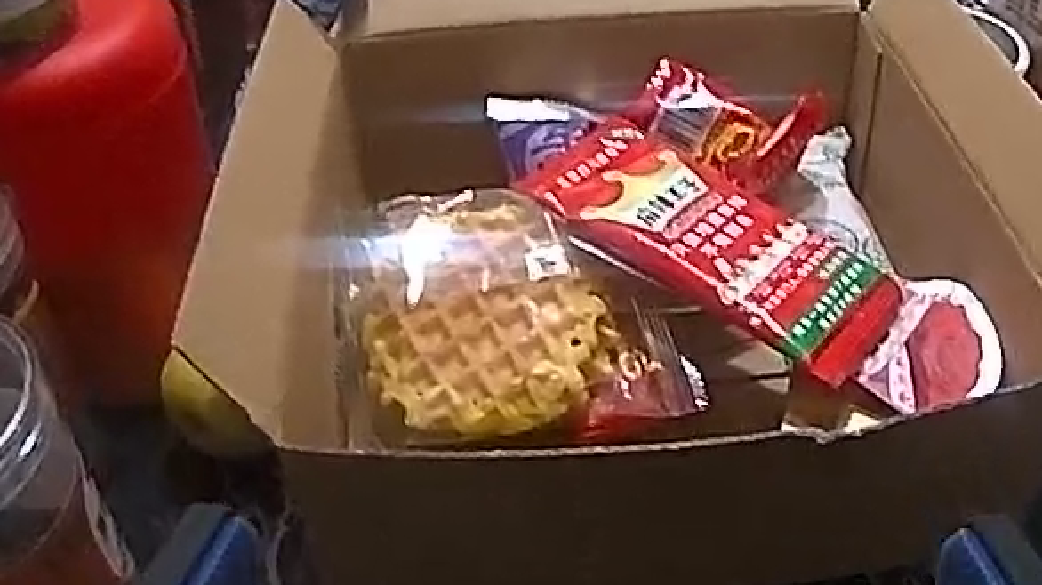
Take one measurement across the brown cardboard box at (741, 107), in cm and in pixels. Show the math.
Actual span ≈ 27.8 cm
Edges: (228, 146), (1024, 86)
Span in the image = √((1024 - 228)² + (146 - 86)²) = 798 px
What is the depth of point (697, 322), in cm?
37.4
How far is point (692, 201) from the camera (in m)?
0.39
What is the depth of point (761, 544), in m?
0.32
